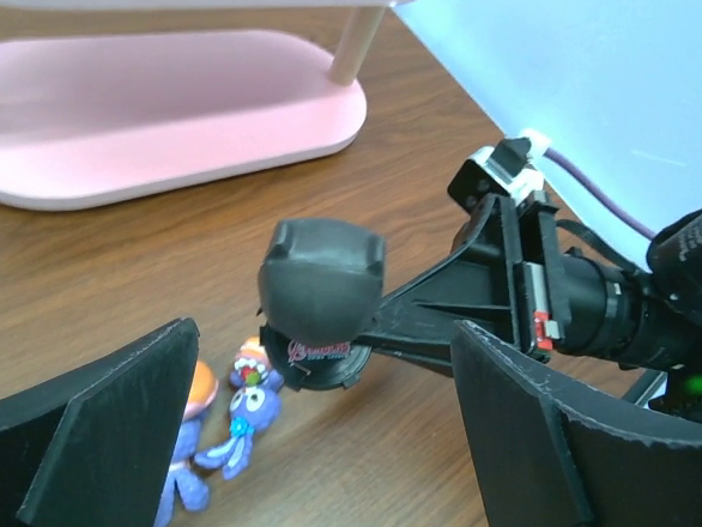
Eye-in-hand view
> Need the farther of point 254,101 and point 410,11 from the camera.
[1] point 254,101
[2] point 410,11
2
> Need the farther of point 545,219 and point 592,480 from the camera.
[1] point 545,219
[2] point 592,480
1
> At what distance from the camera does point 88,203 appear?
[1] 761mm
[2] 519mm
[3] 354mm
3
